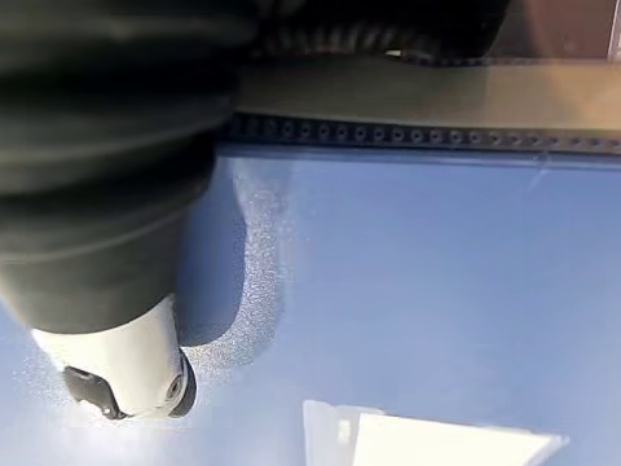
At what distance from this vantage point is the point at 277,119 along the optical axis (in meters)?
0.077

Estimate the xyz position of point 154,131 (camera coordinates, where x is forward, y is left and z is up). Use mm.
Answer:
(59, 23, 15)

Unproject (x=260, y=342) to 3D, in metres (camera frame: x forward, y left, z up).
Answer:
(0.104, 0.013, -0.028)

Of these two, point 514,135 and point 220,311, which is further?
point 220,311

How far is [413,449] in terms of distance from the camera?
134mm

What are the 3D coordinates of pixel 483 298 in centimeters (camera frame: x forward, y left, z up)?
(9.0, -3.5, -1.4)

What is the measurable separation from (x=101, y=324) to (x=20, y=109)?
0.041m

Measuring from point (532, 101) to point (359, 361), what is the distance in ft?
0.220

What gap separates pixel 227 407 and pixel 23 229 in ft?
0.272

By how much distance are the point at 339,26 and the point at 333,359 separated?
75 millimetres

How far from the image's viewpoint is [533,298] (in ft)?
0.299

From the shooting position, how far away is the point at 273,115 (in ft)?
0.253

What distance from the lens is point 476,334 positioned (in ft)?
0.318

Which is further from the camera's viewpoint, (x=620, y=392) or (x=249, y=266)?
(x=620, y=392)

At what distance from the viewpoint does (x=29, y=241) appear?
7.4cm

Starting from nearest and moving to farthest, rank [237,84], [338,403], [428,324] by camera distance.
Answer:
[237,84], [428,324], [338,403]

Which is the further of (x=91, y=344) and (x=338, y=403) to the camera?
(x=338, y=403)

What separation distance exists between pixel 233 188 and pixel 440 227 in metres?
0.041

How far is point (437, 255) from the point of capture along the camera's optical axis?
8.7 cm

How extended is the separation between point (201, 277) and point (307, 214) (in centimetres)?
3.0

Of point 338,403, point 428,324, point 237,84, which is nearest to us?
point 237,84

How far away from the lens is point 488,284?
0.288 ft

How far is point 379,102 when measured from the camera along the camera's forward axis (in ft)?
0.257
